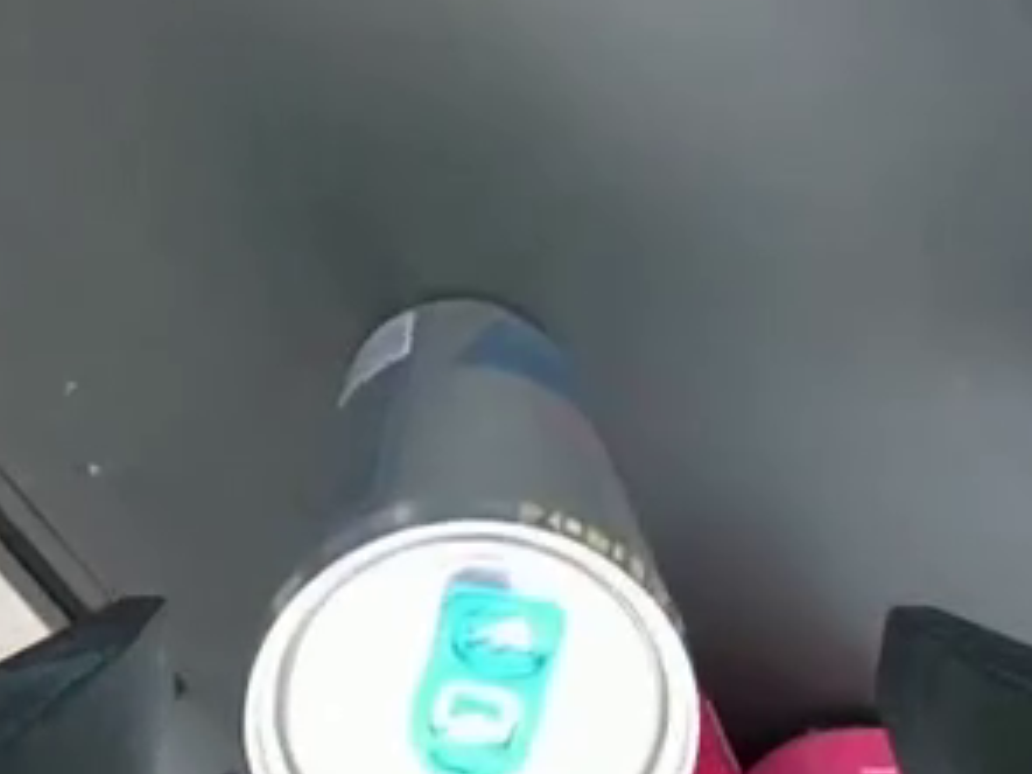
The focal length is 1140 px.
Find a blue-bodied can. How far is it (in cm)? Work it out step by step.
Pixel: (470, 730)
Edges: (305, 563), (695, 685)
Size in the image = sqrt((695 - 305)**2 + (685 - 563)**2) = 409 px
True size ~ 4.8 cm
Distance from the camera = focal length * true size / size in the image = 1140 * 4.8 / 409 = 13.4 cm
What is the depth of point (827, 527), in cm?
26.9
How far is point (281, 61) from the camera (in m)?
0.242
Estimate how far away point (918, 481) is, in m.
0.265
